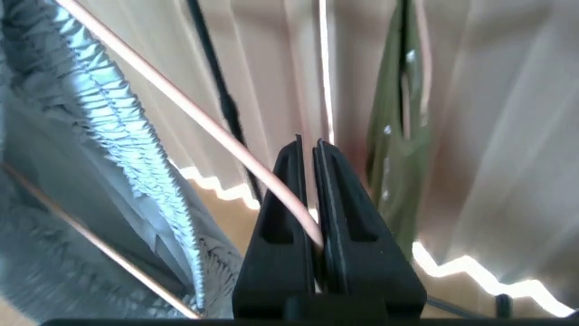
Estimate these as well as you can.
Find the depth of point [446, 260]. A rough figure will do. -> 105 cm.
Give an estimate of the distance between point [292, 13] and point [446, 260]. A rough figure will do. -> 97 cm.
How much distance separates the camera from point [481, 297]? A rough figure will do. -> 97 cm.
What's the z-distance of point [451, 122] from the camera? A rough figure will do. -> 67 cm.
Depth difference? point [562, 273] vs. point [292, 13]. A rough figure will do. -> 25 cm.
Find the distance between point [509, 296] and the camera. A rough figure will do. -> 95 cm.
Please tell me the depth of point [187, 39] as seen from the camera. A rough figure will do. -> 76 cm.
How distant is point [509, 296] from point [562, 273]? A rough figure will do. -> 17 cm.
